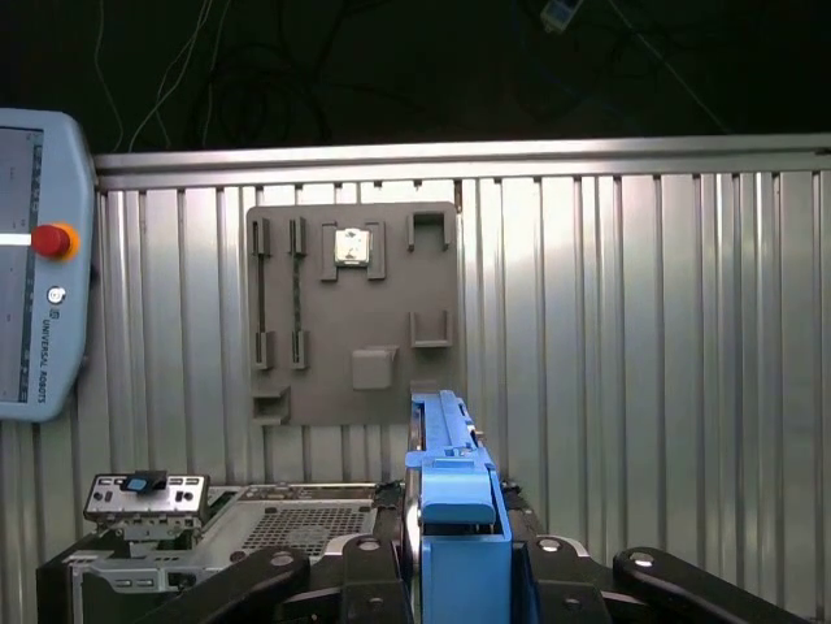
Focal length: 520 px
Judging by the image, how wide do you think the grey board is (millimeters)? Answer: Approx. 204 mm
